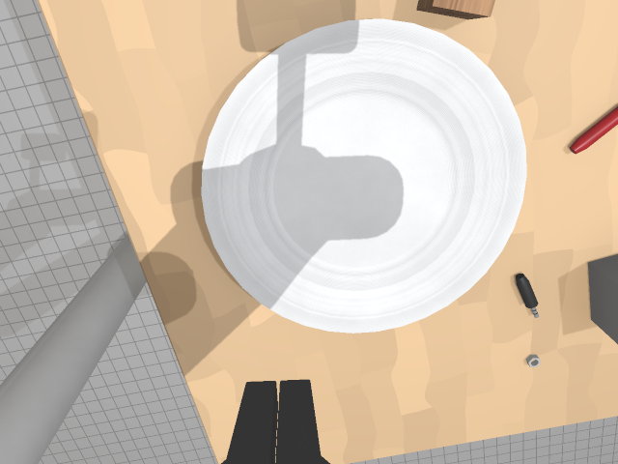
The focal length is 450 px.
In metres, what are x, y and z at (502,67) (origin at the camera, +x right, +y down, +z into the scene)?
(0.125, -0.107, 0.288)

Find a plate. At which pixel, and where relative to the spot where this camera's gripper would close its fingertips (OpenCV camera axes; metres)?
(364,176), offset (0.048, -0.089, 0.170)

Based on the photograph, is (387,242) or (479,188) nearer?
(479,188)

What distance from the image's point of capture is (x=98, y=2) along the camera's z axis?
0.867 feet

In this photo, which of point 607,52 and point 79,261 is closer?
point 607,52

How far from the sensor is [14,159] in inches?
46.08

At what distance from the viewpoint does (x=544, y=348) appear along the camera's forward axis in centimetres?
37.9

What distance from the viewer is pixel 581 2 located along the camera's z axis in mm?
275

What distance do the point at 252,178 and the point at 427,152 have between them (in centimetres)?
12.0

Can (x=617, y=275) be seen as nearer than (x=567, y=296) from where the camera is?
Yes

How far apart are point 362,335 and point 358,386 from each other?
5.2cm

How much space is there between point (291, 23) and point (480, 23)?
0.12 meters

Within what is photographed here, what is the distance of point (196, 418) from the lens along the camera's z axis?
1.54 meters

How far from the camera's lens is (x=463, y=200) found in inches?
12.36

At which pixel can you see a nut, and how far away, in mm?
[534,362], 381 mm

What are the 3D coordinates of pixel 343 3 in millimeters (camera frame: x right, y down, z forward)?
(21, -138, 270)

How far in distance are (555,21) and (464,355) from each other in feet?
0.84

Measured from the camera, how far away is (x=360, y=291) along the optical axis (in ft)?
1.10

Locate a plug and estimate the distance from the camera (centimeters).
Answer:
[526, 293], 34.5 centimeters

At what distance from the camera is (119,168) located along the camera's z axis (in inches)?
11.94
